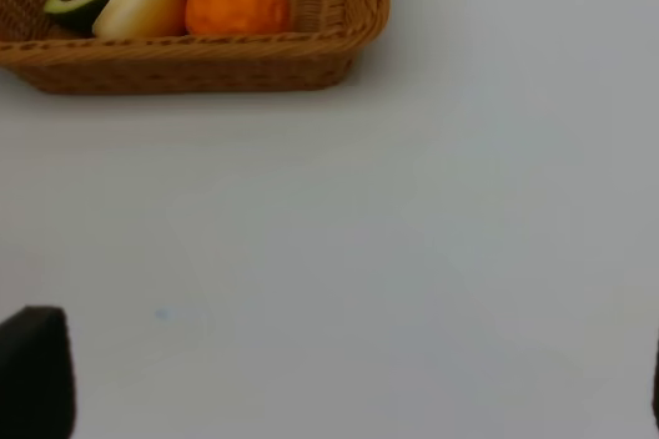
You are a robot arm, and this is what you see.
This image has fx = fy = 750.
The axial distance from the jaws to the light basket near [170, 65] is 379 millimeters.
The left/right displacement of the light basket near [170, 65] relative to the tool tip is 116 millimeters to the left.
